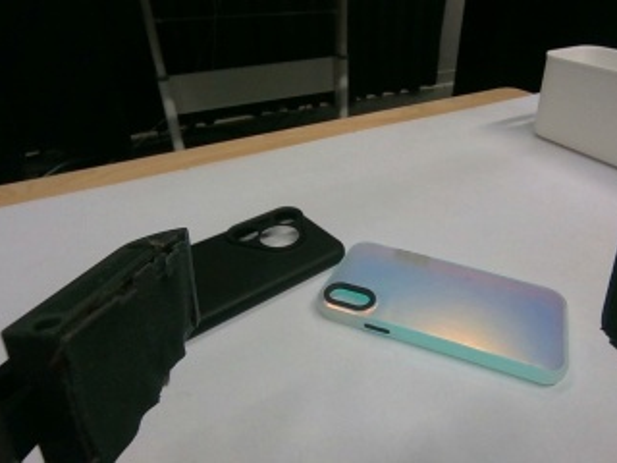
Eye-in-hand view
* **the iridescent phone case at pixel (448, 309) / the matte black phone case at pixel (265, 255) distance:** 12.7cm
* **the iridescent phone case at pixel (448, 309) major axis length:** 14.3cm
